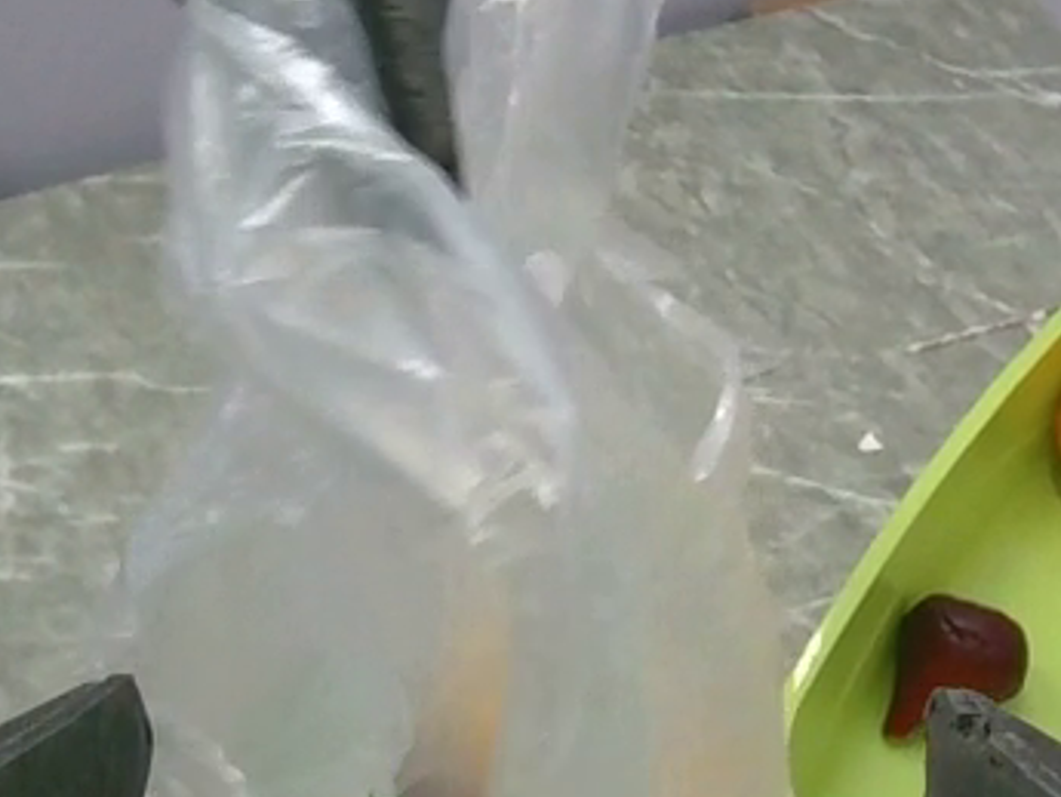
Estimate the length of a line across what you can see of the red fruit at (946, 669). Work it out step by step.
Physical size ≈ 4.8 cm
Endpoints: (896, 663), (1021, 678)
Apparent size = sqrt((1021 - 896)^2 + (678 - 663)^2) = 126 px
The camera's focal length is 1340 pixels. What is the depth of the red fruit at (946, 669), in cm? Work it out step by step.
Depth = focal length * physical size / apparent size = 1340 * 4.8 / 126 = 51.0 cm
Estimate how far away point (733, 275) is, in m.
0.692
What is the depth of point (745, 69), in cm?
79.0
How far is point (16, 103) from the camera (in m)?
0.726
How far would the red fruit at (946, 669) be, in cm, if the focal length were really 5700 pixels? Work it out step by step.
Depth = focal length * physical size / apparent size = 5700 * 4.8 / 126 = 217.1 cm
